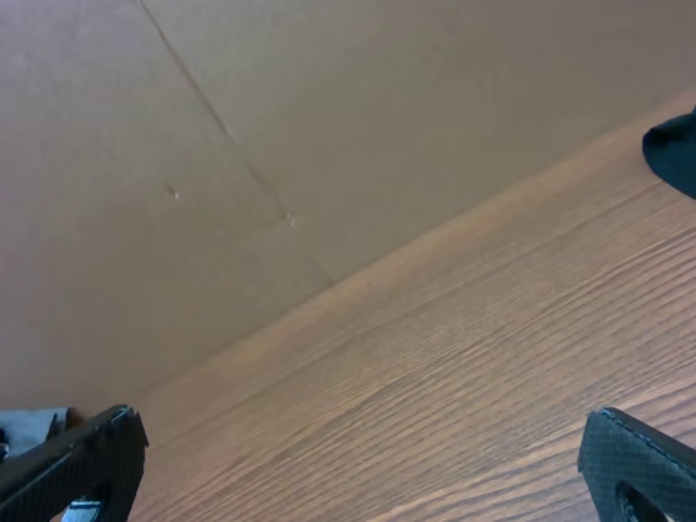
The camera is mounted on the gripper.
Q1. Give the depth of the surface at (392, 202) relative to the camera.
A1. 61.0 centimetres

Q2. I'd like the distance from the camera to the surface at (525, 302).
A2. 39.9 centimetres

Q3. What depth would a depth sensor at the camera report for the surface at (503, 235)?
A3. 50.9 centimetres

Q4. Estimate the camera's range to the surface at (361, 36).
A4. 53.0 centimetres

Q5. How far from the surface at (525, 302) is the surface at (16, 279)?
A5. 64.0 centimetres

